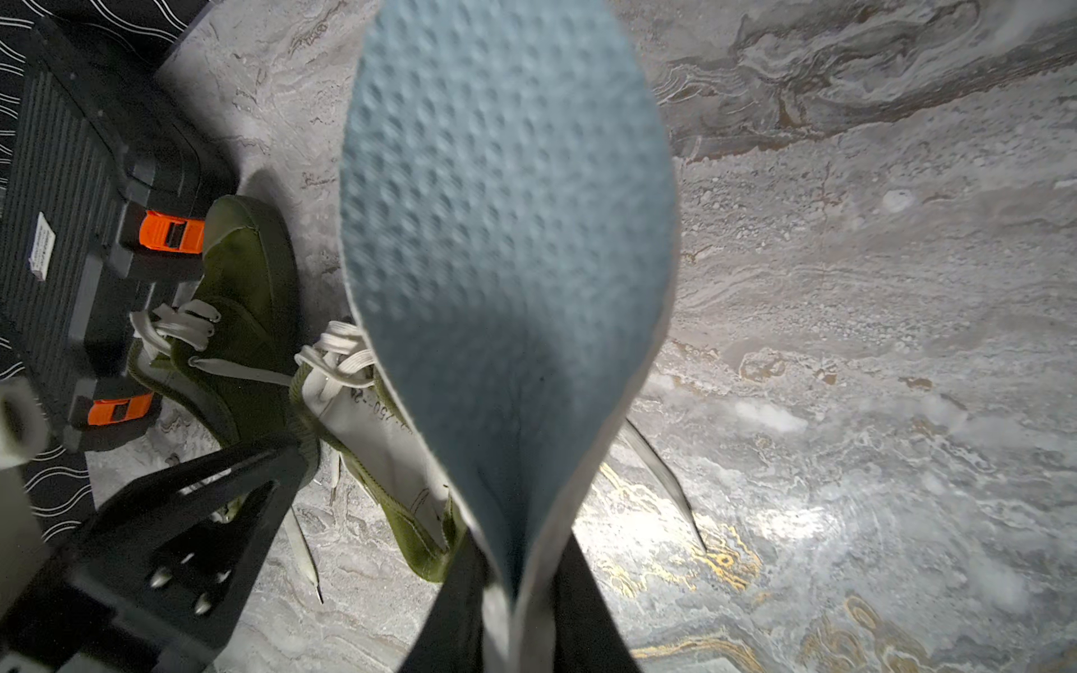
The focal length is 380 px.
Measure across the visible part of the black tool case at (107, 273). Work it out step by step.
Physical size ≈ 40.5 cm
Edge pixels: (80, 450), (139, 64)
Size in pixels = √((139 - 80)² + (450 - 64)²) = 390 px
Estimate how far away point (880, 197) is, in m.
0.184
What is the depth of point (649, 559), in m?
0.239
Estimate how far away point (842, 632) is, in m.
0.200
